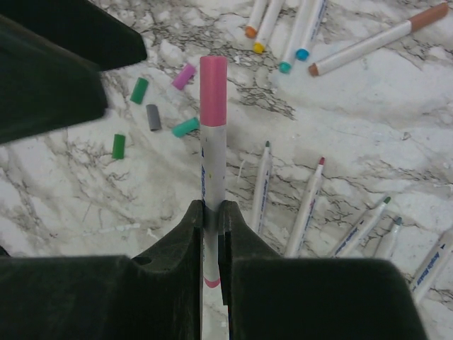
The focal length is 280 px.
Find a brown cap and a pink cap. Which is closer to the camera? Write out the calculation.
Brown cap: at (433, 14), depth ≈ 24.3 cm
Pink cap: at (213, 65), depth ≈ 11.9 cm
Compare the depths: 11.9 < 24.3
Closer to the camera: pink cap
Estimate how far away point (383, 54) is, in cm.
26.0
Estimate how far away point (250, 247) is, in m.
0.084
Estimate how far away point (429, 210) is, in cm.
24.7
